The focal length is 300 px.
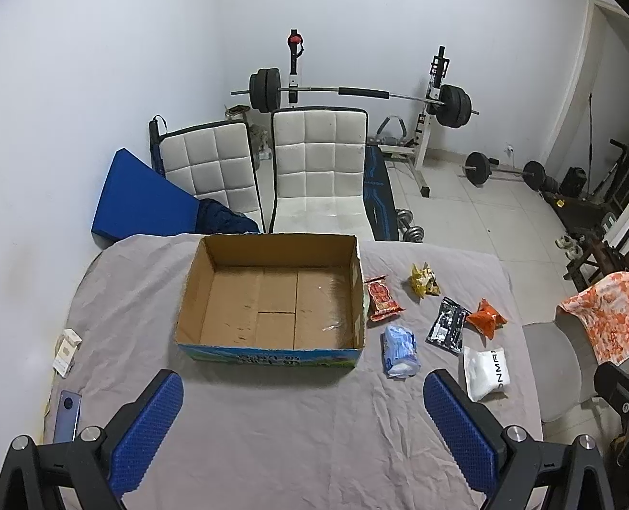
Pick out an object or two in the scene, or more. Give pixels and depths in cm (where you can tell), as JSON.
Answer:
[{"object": "empty open cardboard box", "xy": [272, 343]}, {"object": "grey-clothed table", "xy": [291, 429], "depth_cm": 45.9}, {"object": "small white box", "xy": [67, 351], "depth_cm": 48.4}, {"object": "phone", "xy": [67, 415], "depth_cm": 40.7}]

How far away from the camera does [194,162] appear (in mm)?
1084

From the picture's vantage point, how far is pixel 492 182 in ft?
7.633

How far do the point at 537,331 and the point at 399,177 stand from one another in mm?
1604

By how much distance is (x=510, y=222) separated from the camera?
198.4 centimetres

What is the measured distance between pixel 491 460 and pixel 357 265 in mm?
526

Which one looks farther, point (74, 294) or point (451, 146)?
point (451, 146)

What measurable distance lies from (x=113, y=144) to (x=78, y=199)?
0.243 meters

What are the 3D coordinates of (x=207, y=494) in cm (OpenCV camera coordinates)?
(-18.5, 41.6, 36.3)

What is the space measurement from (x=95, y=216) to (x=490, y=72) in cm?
269.2

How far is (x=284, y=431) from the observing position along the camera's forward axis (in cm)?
45.7

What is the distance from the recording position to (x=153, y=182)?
0.902 metres

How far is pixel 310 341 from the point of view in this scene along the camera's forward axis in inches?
22.57

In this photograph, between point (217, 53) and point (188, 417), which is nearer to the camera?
point (188, 417)

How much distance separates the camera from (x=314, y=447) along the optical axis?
1.444 ft

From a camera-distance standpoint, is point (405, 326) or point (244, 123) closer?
point (405, 326)

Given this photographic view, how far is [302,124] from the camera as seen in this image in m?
1.123

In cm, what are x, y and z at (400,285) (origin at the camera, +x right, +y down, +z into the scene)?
(20.3, 6.8, 66.9)
